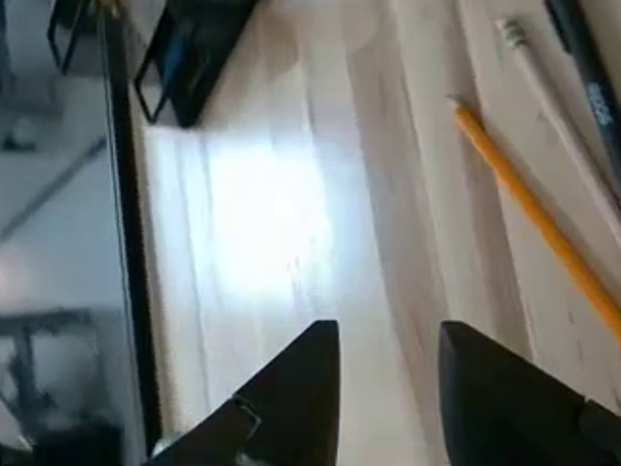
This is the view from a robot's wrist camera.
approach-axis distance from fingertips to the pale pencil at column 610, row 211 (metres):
0.143
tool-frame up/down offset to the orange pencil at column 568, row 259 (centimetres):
4.1 down
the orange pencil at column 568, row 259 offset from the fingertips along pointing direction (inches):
5.9
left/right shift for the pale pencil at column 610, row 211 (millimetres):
97 right
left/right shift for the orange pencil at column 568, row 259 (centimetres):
8.5 right
